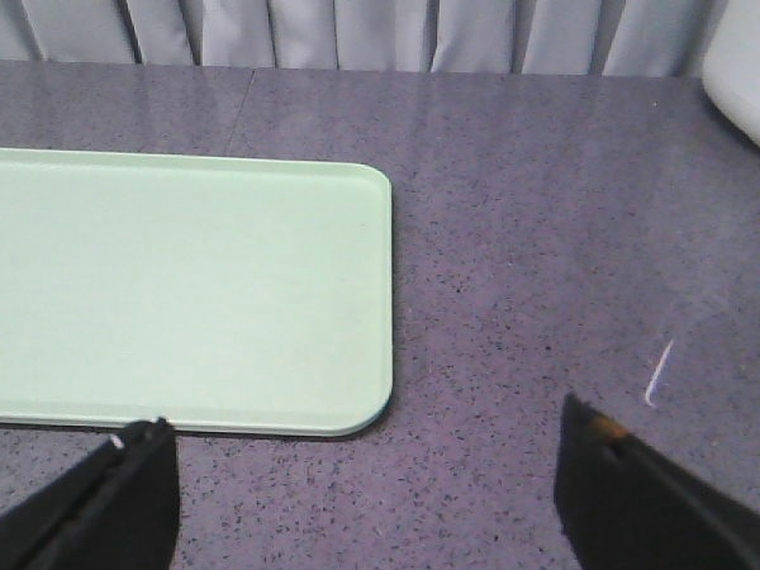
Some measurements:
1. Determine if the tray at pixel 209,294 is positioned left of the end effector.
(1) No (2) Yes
2
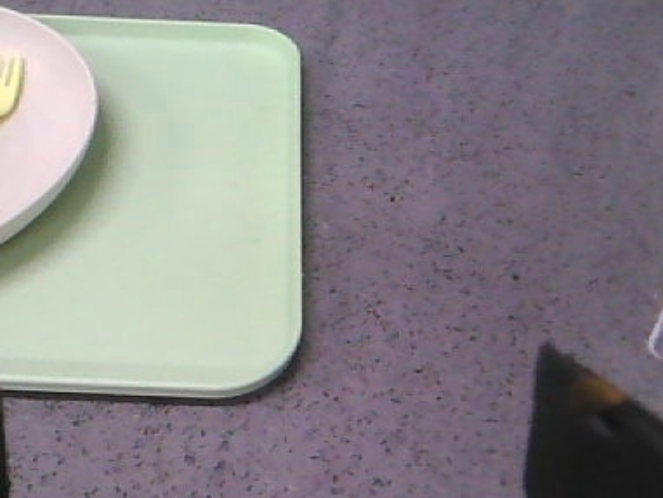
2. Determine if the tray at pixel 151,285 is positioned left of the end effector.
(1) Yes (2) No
1
